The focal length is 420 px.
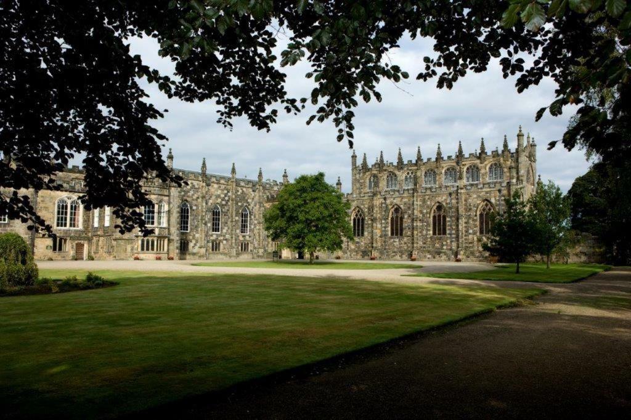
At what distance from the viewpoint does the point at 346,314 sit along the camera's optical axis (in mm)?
10609

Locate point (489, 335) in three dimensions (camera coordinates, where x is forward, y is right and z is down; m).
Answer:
(8.73, 3.63, 2.61)

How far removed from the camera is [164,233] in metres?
51.4

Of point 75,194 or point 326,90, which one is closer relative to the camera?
point 326,90

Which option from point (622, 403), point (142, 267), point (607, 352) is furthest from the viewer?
point (142, 267)

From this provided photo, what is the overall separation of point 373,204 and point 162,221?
93.7 feet

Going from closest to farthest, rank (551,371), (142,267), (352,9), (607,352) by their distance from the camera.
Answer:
(352,9)
(551,371)
(607,352)
(142,267)

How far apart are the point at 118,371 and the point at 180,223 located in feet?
170

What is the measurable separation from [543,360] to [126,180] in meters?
7.36

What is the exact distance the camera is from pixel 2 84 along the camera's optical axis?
5.64 metres

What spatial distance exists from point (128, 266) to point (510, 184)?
4149 cm

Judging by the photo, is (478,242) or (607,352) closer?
(607,352)

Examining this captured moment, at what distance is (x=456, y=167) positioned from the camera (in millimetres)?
66688

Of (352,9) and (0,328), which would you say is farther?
(0,328)

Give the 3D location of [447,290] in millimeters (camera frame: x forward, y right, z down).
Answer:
(16172, 5084, 3131)

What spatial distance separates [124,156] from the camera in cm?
633

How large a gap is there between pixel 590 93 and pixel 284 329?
2107 cm

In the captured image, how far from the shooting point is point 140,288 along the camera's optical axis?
16.4 metres

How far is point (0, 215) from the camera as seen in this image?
18.5 ft

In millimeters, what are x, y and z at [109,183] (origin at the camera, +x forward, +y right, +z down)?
(6391, -3148, -409)

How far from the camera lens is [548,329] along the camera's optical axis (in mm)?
9344

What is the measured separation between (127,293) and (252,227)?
160 ft

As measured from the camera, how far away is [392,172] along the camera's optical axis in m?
74.1
